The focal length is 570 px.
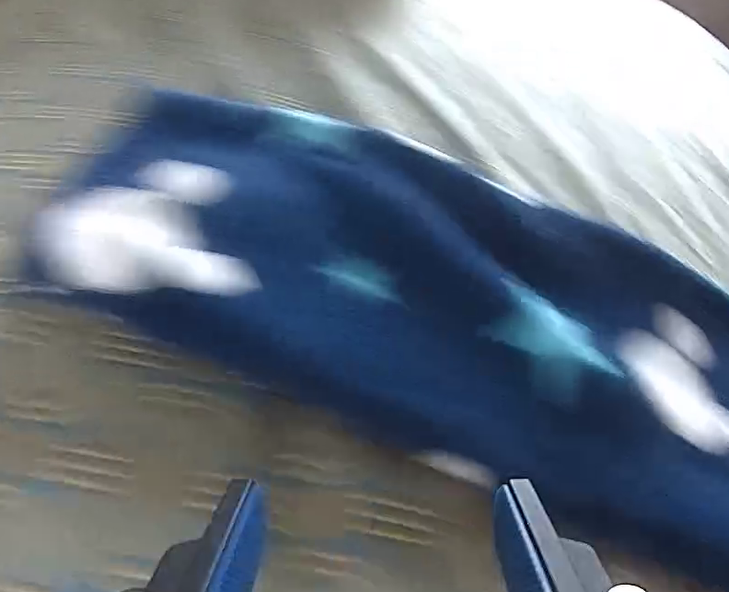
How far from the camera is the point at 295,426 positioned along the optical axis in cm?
20.0

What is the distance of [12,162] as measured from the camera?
0.27 metres

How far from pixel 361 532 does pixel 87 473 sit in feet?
0.31

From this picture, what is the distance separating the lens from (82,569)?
142 millimetres

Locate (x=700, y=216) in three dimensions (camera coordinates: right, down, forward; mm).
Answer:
(293, -78, 430)

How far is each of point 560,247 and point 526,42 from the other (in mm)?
450

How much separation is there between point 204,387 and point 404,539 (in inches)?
3.58

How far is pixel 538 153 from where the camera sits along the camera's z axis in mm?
417

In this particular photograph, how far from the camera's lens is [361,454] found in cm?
19.9

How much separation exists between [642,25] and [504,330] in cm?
103.8

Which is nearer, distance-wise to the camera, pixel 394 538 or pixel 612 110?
pixel 394 538

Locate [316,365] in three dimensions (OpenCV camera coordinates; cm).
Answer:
(-1.7, 2.5, 20.0)

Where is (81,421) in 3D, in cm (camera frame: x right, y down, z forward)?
(-10.0, 4.1, 17.6)

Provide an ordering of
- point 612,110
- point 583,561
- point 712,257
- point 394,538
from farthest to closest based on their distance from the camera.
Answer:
point 612,110
point 712,257
point 394,538
point 583,561

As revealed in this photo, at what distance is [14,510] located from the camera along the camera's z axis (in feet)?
0.48

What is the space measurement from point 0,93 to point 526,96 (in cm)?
44.2

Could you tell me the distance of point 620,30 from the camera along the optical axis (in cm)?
83.6

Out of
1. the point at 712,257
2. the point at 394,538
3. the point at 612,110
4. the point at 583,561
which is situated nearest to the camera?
the point at 583,561

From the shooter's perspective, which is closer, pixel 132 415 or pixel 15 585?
pixel 15 585

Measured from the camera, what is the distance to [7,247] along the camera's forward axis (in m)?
0.22

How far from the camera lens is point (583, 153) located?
0.44m

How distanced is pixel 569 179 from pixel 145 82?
31.5 cm

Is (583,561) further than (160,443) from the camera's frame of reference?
No
